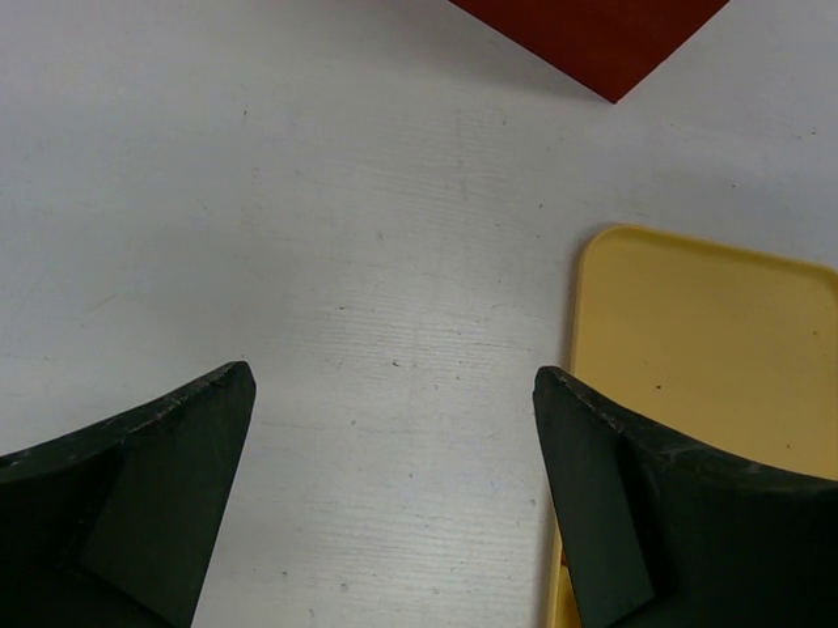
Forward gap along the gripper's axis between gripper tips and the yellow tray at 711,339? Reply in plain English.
Moving straight along its axis, the tool tip reaches the level of the yellow tray at 711,339 after 13.5 cm.
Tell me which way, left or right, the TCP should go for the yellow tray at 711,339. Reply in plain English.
Compared with the jaws, the yellow tray at 711,339 is off to the right.
